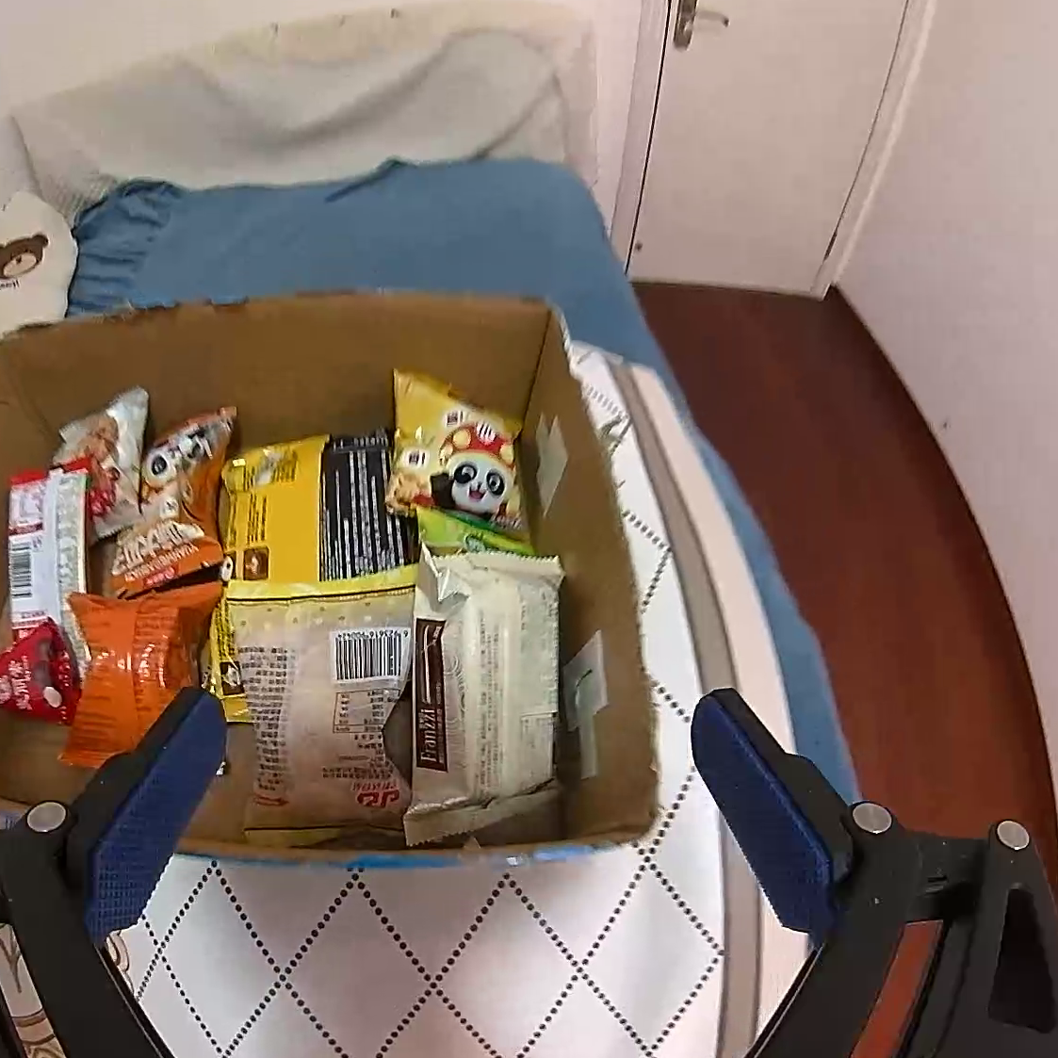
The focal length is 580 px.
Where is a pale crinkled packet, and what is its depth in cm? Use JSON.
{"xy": [484, 609], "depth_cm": 21.8}
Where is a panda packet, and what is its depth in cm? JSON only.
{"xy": [452, 451], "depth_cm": 29.7}
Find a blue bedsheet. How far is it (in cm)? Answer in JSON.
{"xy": [473, 225], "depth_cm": 113.8}
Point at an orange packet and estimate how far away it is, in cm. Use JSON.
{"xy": [143, 642], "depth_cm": 23.5}
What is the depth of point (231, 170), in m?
1.272
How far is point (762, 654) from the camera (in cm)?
26.4
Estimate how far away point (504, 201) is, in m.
1.194
